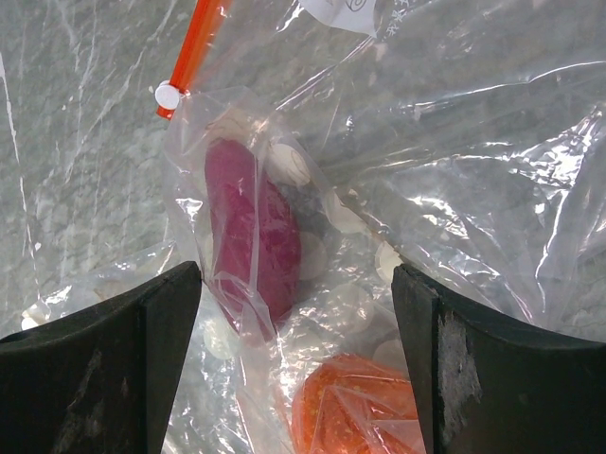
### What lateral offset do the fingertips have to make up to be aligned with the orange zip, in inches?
2.4 inches to the left

